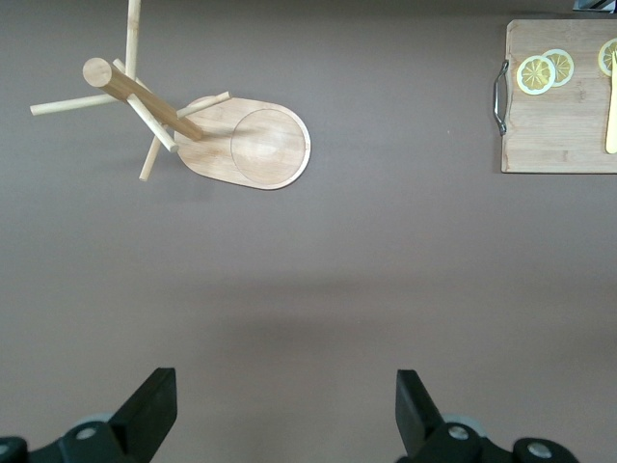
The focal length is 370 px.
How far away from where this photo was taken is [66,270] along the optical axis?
2.028 feet

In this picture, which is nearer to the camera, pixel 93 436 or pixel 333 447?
pixel 93 436

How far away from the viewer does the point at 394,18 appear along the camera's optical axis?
0.591 metres

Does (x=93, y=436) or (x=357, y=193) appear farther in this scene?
(x=357, y=193)

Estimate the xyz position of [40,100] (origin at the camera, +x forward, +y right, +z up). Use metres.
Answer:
(0.593, -0.435, 0.216)

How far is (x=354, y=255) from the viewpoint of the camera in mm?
624

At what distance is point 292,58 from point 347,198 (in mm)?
240

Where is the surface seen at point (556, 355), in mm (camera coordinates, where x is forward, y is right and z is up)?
(646, 428, -209)

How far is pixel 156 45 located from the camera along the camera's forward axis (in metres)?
0.588

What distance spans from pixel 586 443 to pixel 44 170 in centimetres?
104.1

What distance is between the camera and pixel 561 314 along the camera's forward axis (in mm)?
640

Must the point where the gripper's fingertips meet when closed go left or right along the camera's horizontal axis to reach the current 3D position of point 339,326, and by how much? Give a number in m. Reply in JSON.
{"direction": "right", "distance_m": 0.058}

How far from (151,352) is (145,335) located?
0.032 metres

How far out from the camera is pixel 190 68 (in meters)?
0.592

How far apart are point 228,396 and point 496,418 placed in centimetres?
47.1

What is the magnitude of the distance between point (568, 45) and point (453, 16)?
0.602 ft

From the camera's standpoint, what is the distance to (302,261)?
62.4 centimetres

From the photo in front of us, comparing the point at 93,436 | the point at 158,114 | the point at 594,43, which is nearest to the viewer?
the point at 93,436

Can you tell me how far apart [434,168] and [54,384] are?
0.740m

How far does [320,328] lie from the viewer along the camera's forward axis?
0.634 meters

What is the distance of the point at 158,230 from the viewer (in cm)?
61.5

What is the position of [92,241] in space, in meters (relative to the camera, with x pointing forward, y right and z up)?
(0.615, -0.364, -0.010)

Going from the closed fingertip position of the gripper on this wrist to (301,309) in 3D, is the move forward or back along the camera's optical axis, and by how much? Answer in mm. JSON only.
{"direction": "forward", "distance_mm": 467}

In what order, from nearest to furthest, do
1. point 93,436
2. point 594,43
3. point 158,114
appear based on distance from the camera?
point 93,436, point 158,114, point 594,43

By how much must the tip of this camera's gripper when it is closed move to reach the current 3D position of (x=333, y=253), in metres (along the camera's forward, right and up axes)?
(0.459, 0.046, 0.033)

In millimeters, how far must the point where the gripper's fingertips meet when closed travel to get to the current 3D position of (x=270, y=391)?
524
